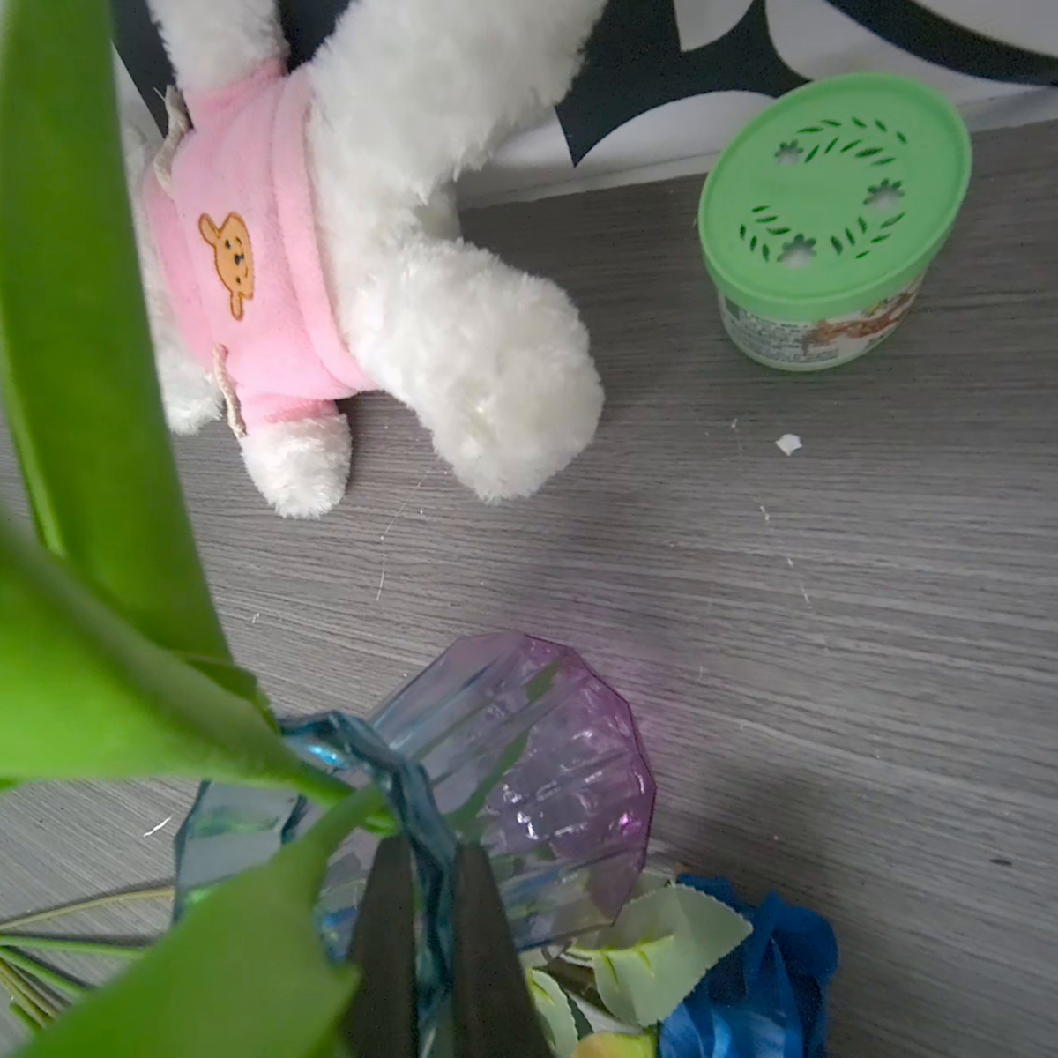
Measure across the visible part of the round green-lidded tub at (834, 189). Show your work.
Real size: about 6.8 cm
Edges: (719, 158), (926, 268)
Apparent size = sqrt((926 - 719)^2 + (268 - 158)^2) = 234 px
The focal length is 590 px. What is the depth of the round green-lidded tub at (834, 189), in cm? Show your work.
Distance = focal length * real size / apparent size = 590 * 6.8 / 234 = 17.1 cm
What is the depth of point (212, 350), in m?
0.28
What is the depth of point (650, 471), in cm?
23.4
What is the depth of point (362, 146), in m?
0.21
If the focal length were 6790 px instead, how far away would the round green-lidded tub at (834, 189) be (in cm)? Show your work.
Distance = focal length * real size / apparent size = 6790 * 6.8 / 234 = 197.3 cm
